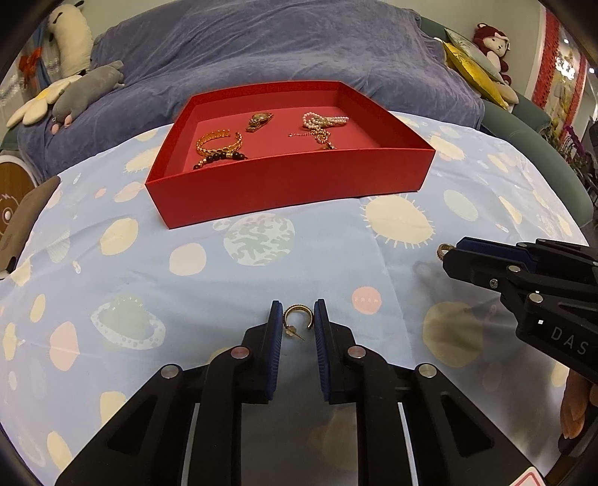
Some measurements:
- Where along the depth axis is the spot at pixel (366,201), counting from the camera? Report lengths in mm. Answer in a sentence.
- From where the picture was taken, the spot at pixel (366,201) is about 196 millimetres away.
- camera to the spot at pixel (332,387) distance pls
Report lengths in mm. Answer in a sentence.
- Along the camera's viewing axis, the spot at pixel (332,387) is 66 millimetres out.
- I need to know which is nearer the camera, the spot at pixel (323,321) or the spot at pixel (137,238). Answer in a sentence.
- Measured from the camera, the closer of the spot at pixel (323,321) and the spot at pixel (137,238) is the spot at pixel (323,321).
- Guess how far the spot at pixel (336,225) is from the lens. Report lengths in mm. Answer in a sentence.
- The spot at pixel (336,225) is at a depth of 178 millimetres.
